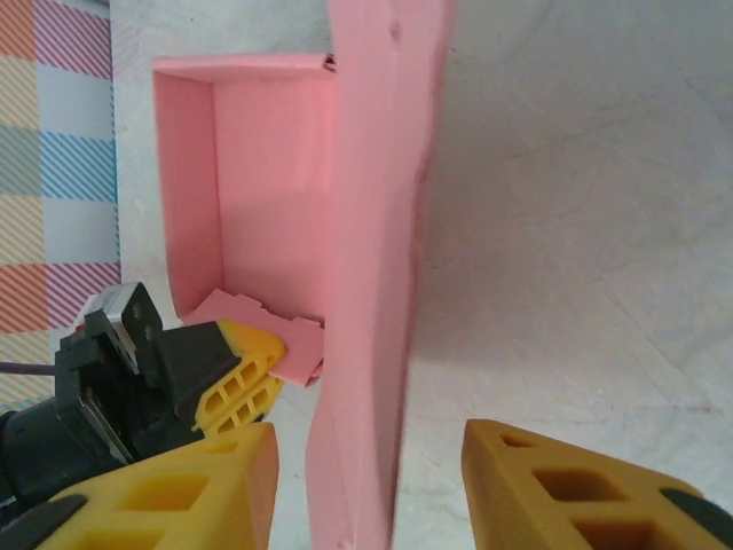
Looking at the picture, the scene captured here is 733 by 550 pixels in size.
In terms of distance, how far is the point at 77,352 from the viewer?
0.656 feet

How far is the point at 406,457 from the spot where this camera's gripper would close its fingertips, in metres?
0.183

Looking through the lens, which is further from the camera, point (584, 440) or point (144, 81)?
point (144, 81)

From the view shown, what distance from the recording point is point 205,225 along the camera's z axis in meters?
0.264

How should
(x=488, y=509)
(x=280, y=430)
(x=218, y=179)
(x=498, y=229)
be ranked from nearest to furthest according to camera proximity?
(x=488, y=509), (x=498, y=229), (x=218, y=179), (x=280, y=430)

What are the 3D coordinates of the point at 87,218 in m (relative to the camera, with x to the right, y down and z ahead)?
(-0.378, -0.081, 0.618)

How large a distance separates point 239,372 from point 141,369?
0.051 meters

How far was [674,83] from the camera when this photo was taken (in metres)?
0.162

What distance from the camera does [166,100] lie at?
0.226 meters

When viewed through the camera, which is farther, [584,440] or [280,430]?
[280,430]

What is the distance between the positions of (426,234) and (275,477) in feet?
0.568

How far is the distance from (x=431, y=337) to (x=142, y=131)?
1.492 ft

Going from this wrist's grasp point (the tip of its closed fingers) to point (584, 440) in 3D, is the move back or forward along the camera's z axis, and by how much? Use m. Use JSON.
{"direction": "forward", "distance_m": 0.096}

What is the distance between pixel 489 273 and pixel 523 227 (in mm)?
27

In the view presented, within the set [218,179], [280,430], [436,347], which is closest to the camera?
[436,347]

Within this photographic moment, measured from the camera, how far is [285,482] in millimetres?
346

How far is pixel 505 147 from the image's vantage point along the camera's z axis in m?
0.209

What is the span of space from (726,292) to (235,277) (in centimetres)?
24.0

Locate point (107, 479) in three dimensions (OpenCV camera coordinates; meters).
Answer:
(-0.039, 0.031, 0.068)

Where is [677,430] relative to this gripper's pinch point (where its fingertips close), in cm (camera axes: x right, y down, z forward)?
(11.6, 2.2, 7.3)

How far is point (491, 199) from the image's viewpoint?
21.5 cm

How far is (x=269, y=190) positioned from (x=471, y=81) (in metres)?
0.122

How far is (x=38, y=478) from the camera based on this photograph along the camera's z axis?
18.9 cm

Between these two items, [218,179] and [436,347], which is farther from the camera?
[218,179]

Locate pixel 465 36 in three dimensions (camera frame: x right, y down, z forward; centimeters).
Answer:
(5.2, -11.9, 22.1)

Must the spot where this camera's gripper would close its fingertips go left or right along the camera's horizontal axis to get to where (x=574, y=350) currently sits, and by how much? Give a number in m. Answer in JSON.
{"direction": "right", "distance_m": 0.089}

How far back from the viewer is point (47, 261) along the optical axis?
0.584 meters
